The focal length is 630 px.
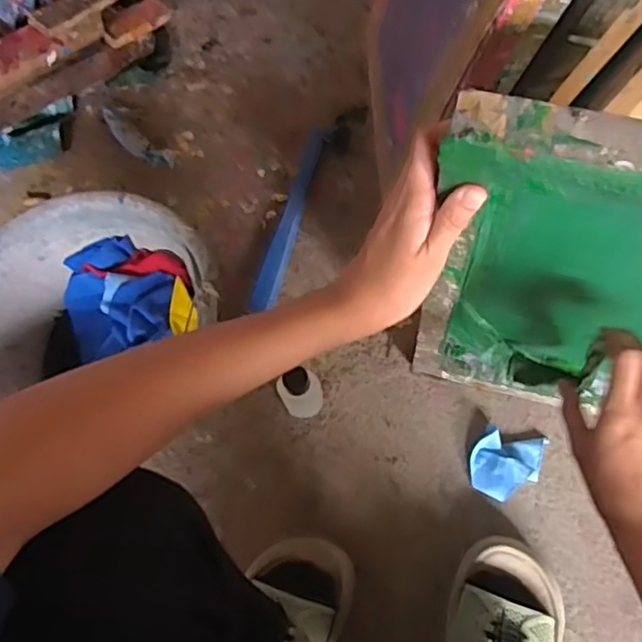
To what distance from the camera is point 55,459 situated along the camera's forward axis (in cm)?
26.8

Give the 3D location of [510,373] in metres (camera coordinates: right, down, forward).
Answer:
(0.191, 0.052, 0.613)

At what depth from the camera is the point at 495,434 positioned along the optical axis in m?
0.64

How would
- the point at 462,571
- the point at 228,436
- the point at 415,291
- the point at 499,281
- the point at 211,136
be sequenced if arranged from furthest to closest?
the point at 211,136 > the point at 228,436 > the point at 462,571 > the point at 499,281 > the point at 415,291

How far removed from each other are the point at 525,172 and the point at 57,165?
0.67 metres

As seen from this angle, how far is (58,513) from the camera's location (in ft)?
0.92

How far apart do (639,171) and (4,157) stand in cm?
75.7

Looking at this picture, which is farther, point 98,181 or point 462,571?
point 98,181

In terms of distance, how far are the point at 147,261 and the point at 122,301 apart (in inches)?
1.82

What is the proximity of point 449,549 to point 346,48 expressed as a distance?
0.61 m

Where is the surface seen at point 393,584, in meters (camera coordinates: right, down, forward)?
(0.076, 0.260, 0.631)

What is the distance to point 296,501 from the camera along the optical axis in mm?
660

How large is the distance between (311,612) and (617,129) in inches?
18.84

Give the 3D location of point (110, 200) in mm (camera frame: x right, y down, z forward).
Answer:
(-194, -115, 617)

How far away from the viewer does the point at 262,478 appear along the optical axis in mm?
667

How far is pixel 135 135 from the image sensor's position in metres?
0.81

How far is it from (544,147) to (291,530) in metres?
0.48

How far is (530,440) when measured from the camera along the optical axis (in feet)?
2.12

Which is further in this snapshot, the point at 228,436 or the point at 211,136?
the point at 211,136

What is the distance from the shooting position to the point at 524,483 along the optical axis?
0.63m

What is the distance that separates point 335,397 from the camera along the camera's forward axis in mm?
686

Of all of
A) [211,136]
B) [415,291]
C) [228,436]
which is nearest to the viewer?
[415,291]
